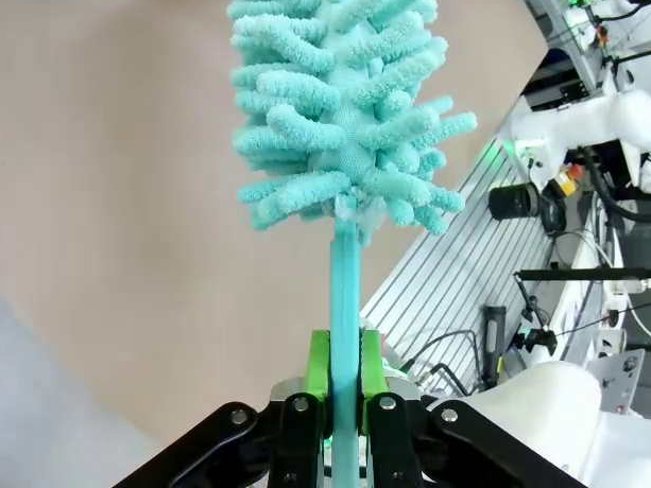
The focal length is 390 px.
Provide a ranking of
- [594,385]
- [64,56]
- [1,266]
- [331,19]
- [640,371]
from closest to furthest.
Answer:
[331,19], [1,266], [64,56], [594,385], [640,371]

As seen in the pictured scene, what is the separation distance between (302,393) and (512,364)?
897 millimetres

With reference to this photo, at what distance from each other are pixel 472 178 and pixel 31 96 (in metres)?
0.815

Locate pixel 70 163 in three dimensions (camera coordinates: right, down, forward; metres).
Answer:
(-0.234, -0.074, 0.295)

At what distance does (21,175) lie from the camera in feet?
0.880

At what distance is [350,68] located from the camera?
0.364 feet

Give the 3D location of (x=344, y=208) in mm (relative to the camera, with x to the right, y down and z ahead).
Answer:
(6, -11, 114)

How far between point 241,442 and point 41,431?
0.363 metres

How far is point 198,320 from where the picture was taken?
0.359m

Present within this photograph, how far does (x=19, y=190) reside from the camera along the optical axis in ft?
0.878

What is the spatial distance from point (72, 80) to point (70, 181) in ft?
0.336

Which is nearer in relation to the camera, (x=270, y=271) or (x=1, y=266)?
(x=1, y=266)

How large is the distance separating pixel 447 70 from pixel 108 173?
1.738 feet

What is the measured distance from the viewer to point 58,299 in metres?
0.287

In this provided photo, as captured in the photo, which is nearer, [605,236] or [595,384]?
[595,384]

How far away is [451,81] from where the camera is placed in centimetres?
57.9

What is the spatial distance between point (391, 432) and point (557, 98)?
2.150 m

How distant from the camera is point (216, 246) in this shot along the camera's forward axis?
372 millimetres

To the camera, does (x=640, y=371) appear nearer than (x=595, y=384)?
No

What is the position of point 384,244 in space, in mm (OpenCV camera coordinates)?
(76, 1, 488)

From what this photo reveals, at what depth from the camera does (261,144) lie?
0.372 feet

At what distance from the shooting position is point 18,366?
0.280 metres

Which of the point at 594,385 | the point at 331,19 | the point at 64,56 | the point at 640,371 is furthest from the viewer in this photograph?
the point at 640,371
